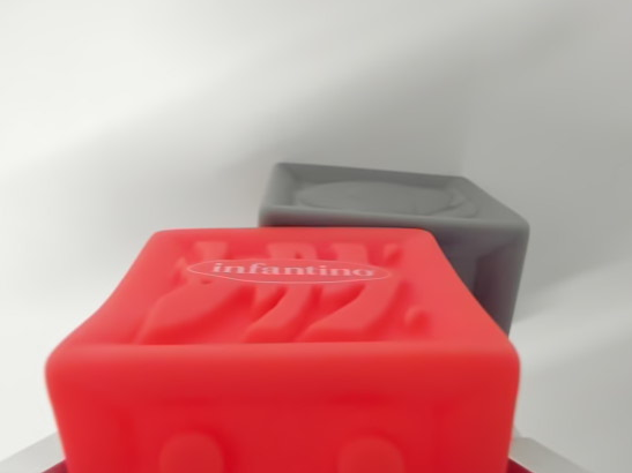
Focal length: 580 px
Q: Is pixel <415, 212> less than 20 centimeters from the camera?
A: yes
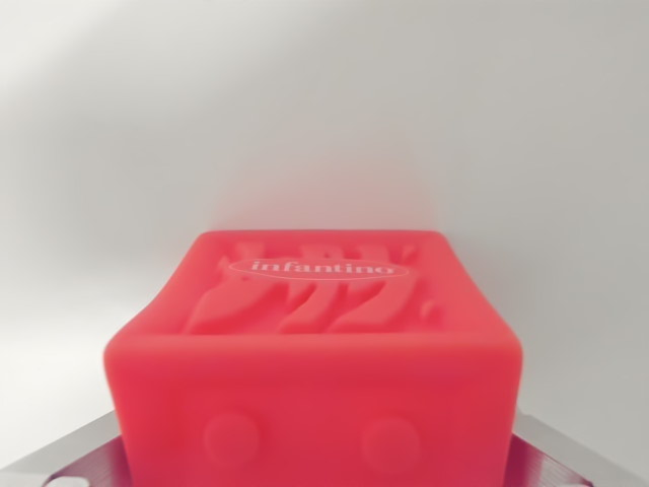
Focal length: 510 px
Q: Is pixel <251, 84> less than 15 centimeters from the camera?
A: yes
